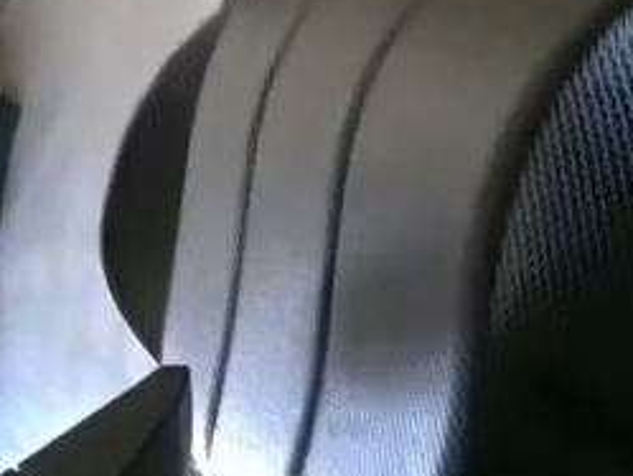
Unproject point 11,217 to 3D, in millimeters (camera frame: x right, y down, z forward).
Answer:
(-1040, -68, 2772)

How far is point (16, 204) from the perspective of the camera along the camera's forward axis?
273.3 cm

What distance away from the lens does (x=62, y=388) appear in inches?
99.18

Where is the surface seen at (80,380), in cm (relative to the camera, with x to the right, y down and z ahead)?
(-71.1, 42.8, 243.4)

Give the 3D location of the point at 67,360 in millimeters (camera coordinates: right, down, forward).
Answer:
(-765, 375, 2488)

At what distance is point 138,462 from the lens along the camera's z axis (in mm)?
76

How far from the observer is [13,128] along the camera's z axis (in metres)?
2.76

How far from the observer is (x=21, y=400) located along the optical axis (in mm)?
2726

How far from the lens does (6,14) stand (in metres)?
2.79

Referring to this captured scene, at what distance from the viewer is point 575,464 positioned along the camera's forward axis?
0.280 feet

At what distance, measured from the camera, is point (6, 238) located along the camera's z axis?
9.213 ft

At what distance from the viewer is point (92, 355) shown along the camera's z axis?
93.17 inches

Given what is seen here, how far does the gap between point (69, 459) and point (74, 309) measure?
8.125 ft
